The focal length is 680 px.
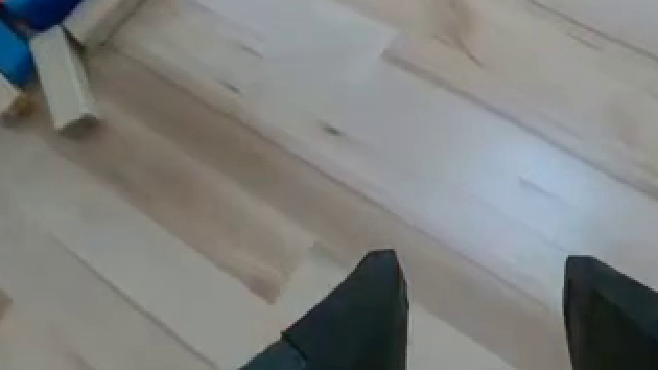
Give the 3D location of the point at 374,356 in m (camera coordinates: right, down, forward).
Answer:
(0.005, 0.019, 0.078)

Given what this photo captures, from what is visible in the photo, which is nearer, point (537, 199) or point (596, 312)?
point (596, 312)

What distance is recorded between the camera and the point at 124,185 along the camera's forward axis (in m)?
0.450

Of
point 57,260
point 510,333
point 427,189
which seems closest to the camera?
point 510,333

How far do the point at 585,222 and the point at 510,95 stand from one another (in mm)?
85

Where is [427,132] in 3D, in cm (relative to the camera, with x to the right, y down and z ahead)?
(5.7, -3.0, 38.9)

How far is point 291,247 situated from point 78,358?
14.4cm

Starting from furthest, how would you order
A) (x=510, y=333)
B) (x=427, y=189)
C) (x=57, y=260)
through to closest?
1. (x=57, y=260)
2. (x=427, y=189)
3. (x=510, y=333)

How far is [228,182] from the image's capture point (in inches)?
16.72

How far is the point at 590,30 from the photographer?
372 mm

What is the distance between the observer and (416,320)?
1.186ft

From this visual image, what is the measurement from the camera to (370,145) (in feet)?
1.309

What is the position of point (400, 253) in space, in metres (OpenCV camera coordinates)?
(0.040, 0.038, 0.375)

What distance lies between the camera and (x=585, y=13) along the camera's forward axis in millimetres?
375

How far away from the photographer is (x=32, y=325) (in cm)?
44.3

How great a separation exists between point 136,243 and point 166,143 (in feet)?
0.213

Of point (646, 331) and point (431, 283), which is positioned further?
point (431, 283)

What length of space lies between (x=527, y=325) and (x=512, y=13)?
0.182m

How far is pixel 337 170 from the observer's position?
402mm

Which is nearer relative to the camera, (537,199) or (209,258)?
(537,199)

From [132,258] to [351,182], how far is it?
143 mm

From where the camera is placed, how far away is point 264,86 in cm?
43.5

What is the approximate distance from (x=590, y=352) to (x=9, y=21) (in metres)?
0.514
